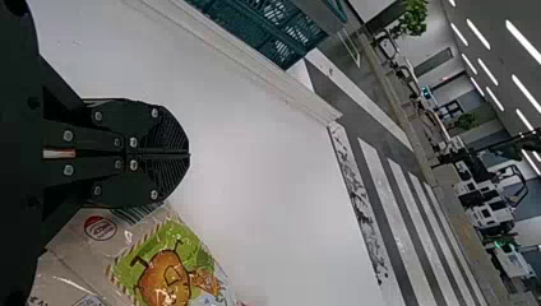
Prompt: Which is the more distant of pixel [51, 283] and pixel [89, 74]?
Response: Pixel [89, 74].

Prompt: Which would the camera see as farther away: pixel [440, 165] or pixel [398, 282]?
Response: Pixel [440, 165].

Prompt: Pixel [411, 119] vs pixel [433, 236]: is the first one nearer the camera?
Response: No.

